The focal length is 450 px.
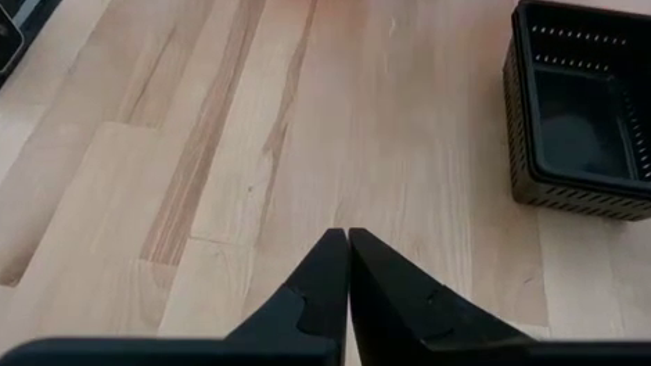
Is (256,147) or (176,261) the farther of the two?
(256,147)

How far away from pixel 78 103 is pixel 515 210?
0.33m

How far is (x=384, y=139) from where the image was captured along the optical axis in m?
0.34

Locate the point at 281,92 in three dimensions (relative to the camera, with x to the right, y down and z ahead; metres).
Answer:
(-0.035, -0.072, 0.354)

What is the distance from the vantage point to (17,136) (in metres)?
0.32

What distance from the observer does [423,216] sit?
1.018ft

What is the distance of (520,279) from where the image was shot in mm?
295

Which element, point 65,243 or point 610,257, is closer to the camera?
point 65,243

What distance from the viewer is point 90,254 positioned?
0.28m

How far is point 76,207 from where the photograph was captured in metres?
0.29

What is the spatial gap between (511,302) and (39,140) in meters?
0.34

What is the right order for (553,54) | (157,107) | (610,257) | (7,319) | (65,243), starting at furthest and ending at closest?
(553,54) > (157,107) > (610,257) > (65,243) > (7,319)

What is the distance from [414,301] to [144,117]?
1.017ft

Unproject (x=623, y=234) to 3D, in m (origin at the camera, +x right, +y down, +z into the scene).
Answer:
(0.203, 0.035, 0.316)

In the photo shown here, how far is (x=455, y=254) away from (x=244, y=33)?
24.8 centimetres

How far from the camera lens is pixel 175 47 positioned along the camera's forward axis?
0.37 metres

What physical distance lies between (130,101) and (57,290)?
0.485 ft

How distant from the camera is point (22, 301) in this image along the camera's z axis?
26.0 cm

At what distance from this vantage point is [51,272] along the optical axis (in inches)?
10.63

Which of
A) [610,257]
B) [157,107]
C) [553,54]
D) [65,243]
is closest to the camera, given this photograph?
[65,243]

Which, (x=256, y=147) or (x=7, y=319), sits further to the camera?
(x=256, y=147)

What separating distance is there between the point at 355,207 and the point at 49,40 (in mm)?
294

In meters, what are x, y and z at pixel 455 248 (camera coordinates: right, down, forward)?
(0.085, 0.043, 0.301)
